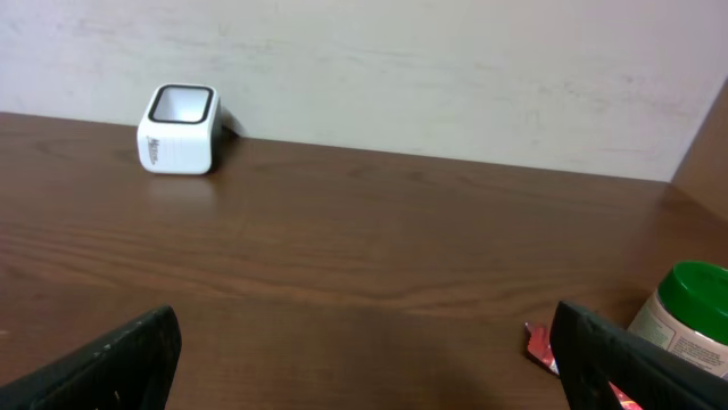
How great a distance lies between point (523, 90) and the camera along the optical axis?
0.551 m

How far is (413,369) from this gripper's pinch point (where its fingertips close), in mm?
201

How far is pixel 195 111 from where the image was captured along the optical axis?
0.474 metres

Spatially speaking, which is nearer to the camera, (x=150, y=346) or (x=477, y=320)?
(x=150, y=346)

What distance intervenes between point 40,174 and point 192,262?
0.264 meters

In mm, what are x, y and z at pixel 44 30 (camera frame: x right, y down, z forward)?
(-450, -247, 522)

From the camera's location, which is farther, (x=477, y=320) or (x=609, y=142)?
(x=609, y=142)

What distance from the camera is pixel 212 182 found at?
46.6 centimetres

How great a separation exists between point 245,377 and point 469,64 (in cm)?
48.7

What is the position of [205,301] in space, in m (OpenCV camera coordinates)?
(-0.129, 0.081, 0.305)

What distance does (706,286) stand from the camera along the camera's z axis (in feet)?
0.848

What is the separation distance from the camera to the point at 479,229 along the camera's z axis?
0.439m

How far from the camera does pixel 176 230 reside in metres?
0.379

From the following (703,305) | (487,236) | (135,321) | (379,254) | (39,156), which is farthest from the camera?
(39,156)

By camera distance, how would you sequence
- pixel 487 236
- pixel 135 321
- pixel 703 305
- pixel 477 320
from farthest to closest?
pixel 487 236 → pixel 477 320 → pixel 703 305 → pixel 135 321

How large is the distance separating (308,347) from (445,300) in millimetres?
131

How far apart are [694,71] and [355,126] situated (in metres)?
0.502

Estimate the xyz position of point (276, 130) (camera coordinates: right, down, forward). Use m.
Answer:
(-0.134, -0.117, 0.590)

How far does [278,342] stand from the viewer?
0.279m

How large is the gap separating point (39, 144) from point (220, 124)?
243mm

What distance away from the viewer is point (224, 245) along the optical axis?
368mm

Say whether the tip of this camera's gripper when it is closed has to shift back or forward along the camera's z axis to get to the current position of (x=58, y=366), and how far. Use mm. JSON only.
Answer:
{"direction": "back", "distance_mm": 32}

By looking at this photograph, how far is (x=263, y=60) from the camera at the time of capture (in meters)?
0.534

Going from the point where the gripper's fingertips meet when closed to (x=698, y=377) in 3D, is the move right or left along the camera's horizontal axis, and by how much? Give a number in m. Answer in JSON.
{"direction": "right", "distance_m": 0.055}

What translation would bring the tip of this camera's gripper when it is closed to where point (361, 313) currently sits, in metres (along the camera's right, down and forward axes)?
(0.001, 0.058, 0.217)

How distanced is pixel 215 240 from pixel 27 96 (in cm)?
47.2

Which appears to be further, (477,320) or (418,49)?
(418,49)
